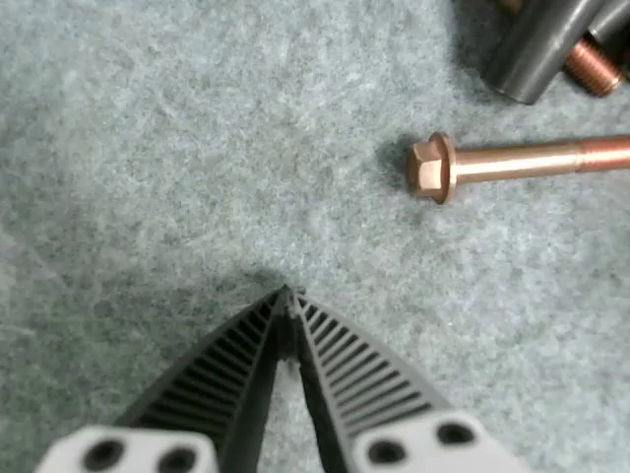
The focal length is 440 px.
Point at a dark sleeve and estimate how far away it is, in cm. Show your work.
Position in the image: (535, 44)
Endpoints: (516, 19), (566, 55)
Size in the image = sqrt((566 - 516)^2 + (55 - 19)^2) = 62 px
Actual size ≈ 1.6 cm
Distance from the camera = focal length * actual size / size in the image = 440 * 1.6 / 62 = 11.4 cm
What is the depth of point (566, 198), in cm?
12.9
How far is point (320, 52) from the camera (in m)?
0.14
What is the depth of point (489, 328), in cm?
12.8
